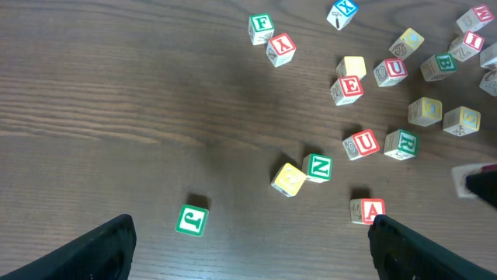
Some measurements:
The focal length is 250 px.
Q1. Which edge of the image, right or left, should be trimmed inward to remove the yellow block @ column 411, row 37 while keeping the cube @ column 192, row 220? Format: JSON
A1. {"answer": "right"}

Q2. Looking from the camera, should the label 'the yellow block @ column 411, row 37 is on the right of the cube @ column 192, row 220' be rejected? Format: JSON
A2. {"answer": "no"}

